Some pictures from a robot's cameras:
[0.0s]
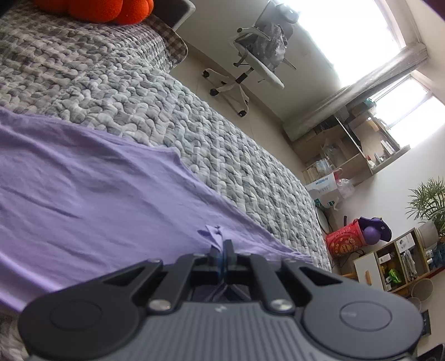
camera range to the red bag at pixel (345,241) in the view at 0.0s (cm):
156.1
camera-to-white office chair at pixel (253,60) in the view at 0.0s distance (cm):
134.1
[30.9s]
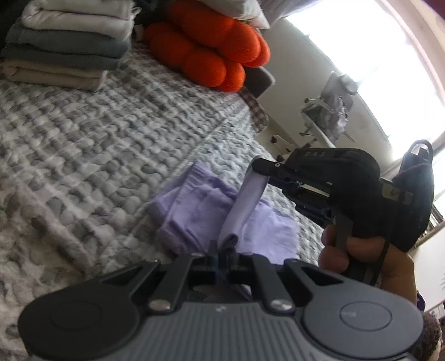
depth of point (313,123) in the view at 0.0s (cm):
222.9
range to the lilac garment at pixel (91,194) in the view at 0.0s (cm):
13.6
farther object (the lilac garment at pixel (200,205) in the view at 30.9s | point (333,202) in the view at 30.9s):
lilac garment at pixel (200,205) in the view at 30.9s
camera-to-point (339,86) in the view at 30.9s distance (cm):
157.5
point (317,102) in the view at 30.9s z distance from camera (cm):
157.0
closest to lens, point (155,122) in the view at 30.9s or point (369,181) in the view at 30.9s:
point (369,181) in the view at 30.9s
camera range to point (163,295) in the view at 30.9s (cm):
6.5
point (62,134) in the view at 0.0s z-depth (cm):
13.4
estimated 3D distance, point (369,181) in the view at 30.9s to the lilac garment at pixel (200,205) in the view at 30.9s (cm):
16.8
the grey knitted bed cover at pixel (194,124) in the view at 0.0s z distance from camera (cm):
31.0
